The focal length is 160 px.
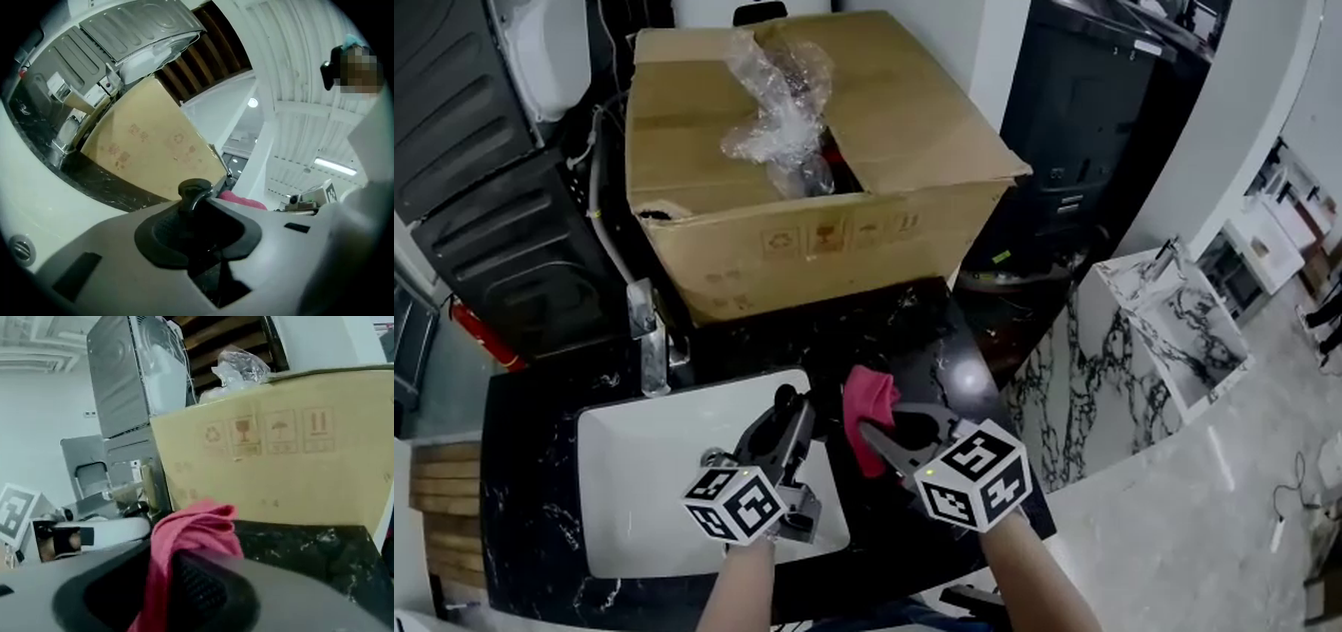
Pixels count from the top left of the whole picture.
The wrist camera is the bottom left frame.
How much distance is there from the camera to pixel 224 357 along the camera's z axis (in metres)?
0.39

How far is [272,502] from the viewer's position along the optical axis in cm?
31.1

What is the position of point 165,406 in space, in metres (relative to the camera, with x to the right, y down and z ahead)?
(-0.152, -0.343, 0.754)

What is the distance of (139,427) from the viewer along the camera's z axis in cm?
77.1

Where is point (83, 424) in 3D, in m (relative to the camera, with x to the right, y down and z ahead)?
(-1.680, -0.754, 1.952)

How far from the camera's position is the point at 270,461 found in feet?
0.92

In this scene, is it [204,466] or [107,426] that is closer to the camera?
[204,466]

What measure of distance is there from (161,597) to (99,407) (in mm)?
1126

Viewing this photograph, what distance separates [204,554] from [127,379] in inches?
35.31

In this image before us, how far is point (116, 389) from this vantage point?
76.4cm

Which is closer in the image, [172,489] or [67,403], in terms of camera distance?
[172,489]

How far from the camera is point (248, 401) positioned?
252mm

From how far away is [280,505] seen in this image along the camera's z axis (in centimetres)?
30.5

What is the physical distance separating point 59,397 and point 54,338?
0.86 metres

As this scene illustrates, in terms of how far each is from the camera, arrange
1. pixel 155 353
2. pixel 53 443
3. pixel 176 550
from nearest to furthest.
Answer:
pixel 176 550
pixel 155 353
pixel 53 443

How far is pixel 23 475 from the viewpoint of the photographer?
123.0cm

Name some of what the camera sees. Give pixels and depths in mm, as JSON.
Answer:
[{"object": "cloth", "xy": [191, 532], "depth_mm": 103}]

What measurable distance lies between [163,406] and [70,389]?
2.18 meters
